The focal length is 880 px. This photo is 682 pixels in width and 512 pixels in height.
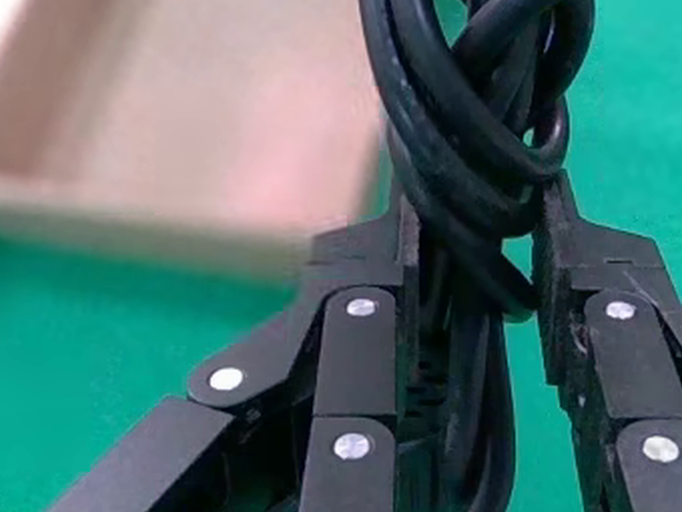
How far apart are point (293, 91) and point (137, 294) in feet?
0.42

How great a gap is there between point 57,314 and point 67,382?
0.03 m

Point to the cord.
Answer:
(488, 43)

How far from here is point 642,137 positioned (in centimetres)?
40.8

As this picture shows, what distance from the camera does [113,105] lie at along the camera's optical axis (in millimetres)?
457

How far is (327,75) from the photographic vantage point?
450 mm

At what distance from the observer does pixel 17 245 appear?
43.2 centimetres

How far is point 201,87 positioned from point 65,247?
0.10 meters

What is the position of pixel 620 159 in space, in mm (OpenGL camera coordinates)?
(134, 46, -405)

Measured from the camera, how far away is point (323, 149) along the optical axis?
1.423 feet

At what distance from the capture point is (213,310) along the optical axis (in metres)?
0.41

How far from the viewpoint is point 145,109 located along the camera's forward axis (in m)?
0.46

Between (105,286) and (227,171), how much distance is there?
78mm

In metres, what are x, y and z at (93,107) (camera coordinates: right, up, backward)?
(-0.126, 0.077, -0.459)

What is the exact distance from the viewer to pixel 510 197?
0.14 m
